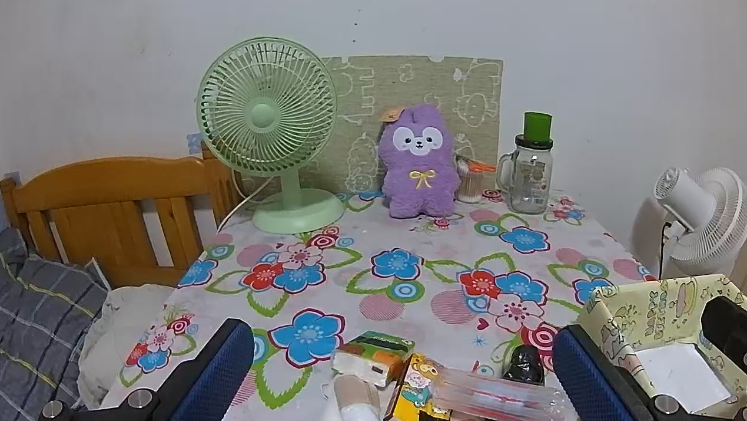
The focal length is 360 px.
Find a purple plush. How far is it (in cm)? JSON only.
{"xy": [415, 148], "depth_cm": 64.5}
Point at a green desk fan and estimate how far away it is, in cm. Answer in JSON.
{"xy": [268, 103], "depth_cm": 46.8}
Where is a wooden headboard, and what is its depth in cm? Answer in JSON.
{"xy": [91, 199], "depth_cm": 68.6}
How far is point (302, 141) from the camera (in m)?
0.516
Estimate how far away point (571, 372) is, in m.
0.091
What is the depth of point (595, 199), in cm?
82.2
